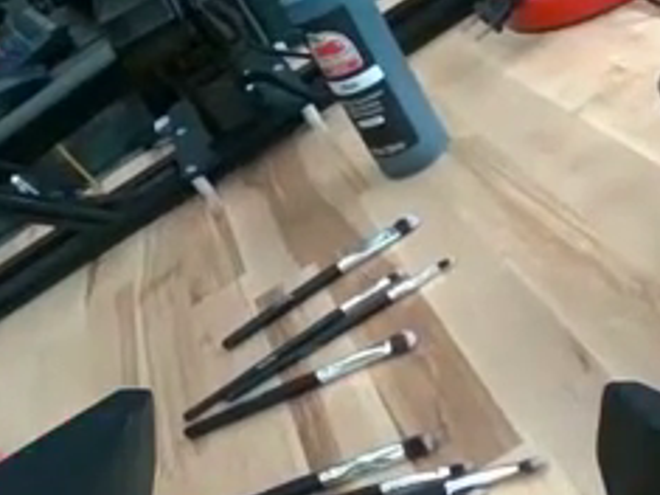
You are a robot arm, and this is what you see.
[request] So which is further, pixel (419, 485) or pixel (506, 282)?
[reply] Pixel (506, 282).
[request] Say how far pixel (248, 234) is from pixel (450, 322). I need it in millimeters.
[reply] 237 millimetres.
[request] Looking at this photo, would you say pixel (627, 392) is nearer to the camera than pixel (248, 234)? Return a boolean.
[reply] True
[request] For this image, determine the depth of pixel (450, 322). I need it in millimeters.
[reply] 450 millimetres.
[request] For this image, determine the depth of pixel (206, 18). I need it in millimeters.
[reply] 720 millimetres.
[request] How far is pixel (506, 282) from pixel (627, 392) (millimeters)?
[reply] 350 millimetres.
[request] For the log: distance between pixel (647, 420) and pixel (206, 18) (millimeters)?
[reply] 670 millimetres.
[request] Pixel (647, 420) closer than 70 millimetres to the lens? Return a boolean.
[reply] False
